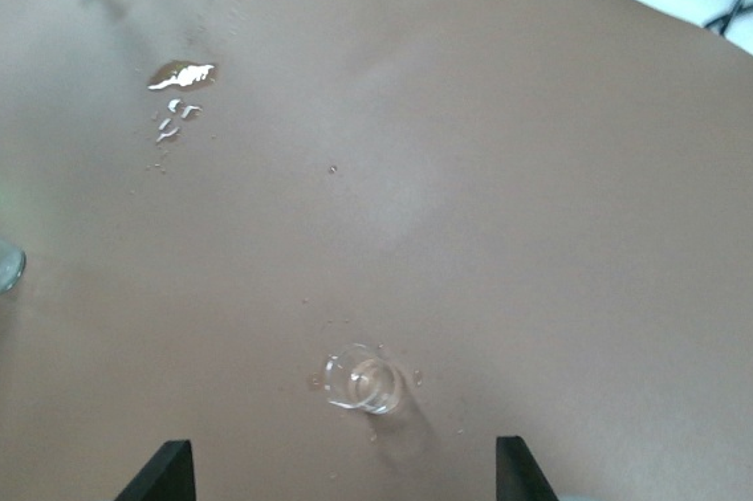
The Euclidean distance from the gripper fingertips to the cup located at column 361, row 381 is 303mm.
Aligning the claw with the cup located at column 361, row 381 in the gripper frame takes 4mm to the left and 85mm down.
